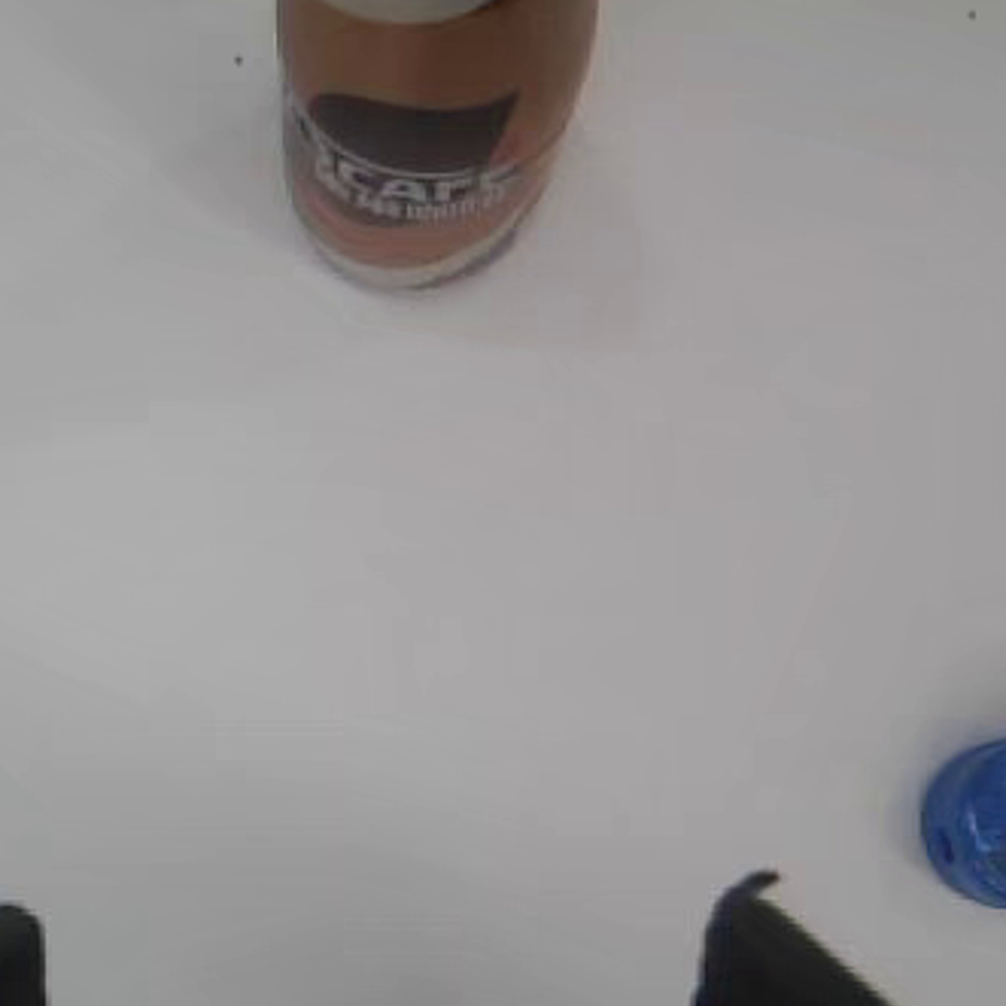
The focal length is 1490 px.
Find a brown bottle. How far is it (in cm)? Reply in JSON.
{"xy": [436, 50], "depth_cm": 23.8}
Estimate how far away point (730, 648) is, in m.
0.33
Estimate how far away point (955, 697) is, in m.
0.33
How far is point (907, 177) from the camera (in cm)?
34.0
